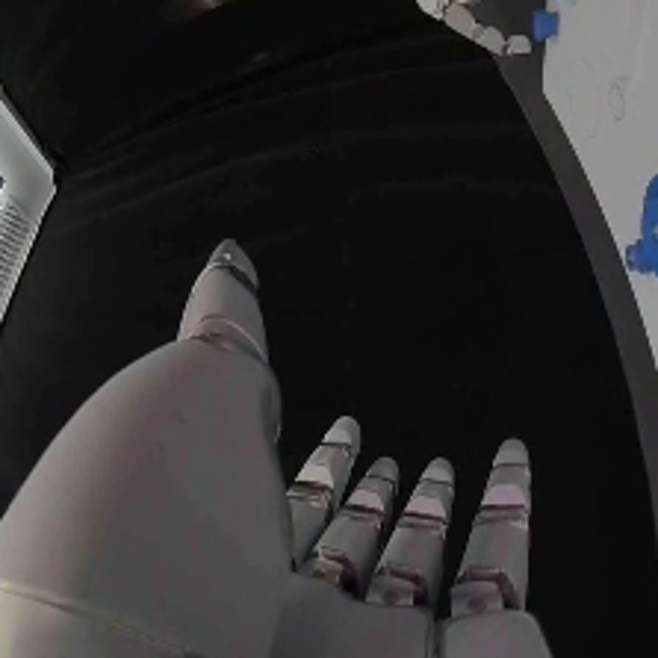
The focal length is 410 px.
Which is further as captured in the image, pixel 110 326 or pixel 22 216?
pixel 22 216

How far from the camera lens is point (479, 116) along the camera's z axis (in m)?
0.908

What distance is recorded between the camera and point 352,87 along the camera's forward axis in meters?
1.069

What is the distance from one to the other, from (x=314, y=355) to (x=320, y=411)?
0.302ft

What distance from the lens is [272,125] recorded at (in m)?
1.078

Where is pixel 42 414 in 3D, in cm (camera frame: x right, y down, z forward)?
(-72.2, 18.1, 82.8)

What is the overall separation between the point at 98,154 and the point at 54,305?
0.598m

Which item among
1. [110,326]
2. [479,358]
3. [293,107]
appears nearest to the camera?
[479,358]

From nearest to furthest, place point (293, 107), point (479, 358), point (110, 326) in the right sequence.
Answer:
point (479, 358), point (110, 326), point (293, 107)

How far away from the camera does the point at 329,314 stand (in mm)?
779

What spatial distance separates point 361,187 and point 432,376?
0.398 metres

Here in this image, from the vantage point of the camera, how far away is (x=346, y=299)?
78.4 centimetres

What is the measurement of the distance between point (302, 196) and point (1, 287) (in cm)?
107.5

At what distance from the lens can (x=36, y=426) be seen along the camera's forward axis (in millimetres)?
818

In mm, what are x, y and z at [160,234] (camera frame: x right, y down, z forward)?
(-449, -211, 998)

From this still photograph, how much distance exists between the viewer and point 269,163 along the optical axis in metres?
1.009

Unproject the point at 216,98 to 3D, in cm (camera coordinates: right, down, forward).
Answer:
(-35.4, -63.2, 123.1)

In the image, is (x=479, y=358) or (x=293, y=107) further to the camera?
(x=293, y=107)

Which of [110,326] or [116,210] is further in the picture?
[116,210]

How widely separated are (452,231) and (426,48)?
559mm

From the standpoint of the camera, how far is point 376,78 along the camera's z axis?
3.474 feet

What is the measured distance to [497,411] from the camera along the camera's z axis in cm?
63.2

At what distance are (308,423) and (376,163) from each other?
1.695ft
